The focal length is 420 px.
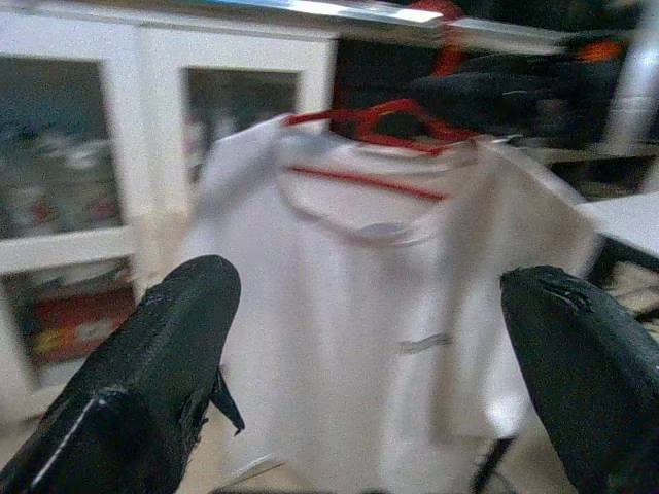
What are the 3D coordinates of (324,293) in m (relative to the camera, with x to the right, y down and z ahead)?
(-0.009, 0.047, 0.426)

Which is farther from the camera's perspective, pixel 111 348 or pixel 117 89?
pixel 117 89

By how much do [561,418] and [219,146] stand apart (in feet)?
1.225

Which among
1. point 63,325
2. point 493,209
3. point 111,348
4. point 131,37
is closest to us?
point 111,348

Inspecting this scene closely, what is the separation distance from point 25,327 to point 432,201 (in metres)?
0.890

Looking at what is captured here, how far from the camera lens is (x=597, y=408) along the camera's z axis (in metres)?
0.070

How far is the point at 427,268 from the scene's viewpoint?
385 mm

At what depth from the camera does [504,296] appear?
0.337 feet

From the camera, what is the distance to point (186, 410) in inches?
2.89

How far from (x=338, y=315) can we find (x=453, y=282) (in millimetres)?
121

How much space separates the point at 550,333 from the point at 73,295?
3.620 ft

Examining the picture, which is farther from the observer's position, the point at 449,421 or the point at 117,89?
the point at 117,89

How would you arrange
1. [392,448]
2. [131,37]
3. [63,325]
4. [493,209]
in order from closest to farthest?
[493,209] < [392,448] < [131,37] < [63,325]

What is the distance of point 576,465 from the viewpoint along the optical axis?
75 millimetres

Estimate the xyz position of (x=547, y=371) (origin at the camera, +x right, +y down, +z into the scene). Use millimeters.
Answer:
(43, 25, 84)

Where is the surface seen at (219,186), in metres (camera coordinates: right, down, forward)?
(-0.111, -0.059, 0.408)

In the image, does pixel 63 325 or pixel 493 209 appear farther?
pixel 63 325

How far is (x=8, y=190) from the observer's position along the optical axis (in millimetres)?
779

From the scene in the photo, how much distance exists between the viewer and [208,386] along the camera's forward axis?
0.084m

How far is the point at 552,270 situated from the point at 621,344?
27mm

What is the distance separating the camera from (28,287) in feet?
2.728

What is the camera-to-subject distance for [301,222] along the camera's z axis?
0.401 meters

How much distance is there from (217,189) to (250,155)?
0.051 metres
